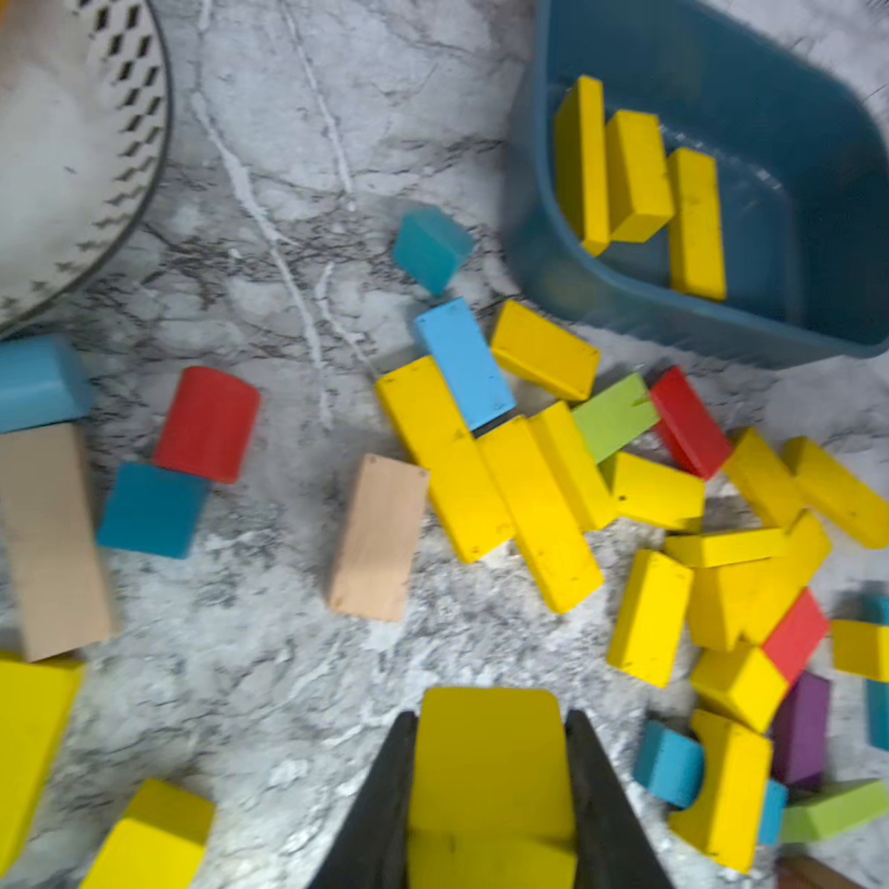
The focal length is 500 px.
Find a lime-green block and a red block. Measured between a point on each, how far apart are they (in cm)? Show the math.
Lime-green block: at (614, 415), depth ≈ 26.2 cm
Red block: at (687, 423), depth ≈ 27.9 cm
Gap in the image plane ≈ 4.6 cm
Depth gap = 27.9 − 26.2 = 1.7 cm
Distance = √(gap in the image plane² + depth gap²) = √(4.6² + 1.7²) = 4.9 cm
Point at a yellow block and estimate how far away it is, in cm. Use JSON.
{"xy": [490, 778], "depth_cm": 7.6}
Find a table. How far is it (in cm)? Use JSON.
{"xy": [253, 693], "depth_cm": 19.9}
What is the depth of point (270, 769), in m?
0.198
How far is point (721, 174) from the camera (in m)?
0.330
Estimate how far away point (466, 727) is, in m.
0.083
